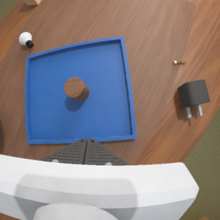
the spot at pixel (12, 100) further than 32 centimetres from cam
No.
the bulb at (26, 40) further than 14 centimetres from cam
Yes.
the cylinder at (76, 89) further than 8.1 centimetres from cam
Yes.
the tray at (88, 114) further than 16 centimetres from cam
Yes.
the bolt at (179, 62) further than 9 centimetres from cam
Yes.
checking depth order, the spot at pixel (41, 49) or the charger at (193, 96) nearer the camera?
The charger at (193, 96).
